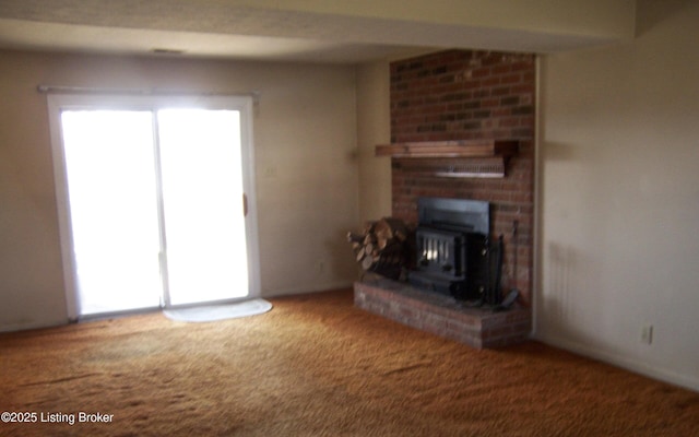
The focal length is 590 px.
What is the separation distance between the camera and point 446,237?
14.9 feet

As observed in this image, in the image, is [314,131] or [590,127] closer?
[590,127]

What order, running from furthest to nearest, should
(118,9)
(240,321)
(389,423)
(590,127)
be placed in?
(240,321), (590,127), (389,423), (118,9)

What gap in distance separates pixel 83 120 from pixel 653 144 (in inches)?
170

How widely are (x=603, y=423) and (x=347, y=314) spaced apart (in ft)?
8.13

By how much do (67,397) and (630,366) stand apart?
3383 mm

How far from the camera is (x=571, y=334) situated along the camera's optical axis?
13.1ft

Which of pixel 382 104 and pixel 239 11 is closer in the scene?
pixel 239 11

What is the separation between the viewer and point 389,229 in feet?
16.4

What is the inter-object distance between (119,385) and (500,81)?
10.8ft

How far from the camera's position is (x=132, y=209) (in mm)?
5188

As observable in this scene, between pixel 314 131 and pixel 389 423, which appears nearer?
pixel 389 423

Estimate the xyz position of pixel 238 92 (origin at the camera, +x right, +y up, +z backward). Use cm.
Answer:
(-103, 117, -543)

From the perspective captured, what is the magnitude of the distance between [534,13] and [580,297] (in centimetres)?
190

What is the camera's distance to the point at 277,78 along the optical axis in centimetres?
558

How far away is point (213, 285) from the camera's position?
218 inches

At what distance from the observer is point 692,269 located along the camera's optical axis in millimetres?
3273

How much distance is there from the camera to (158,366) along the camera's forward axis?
12.7 ft

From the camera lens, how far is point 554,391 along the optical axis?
333 cm

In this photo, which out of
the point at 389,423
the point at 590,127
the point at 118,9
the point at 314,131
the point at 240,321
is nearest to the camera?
the point at 118,9

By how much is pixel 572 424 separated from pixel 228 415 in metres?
1.77

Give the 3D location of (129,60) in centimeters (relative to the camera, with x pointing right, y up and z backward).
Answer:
(-188, 135, -502)

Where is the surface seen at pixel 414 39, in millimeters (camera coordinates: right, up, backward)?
(360, 990, -3252)
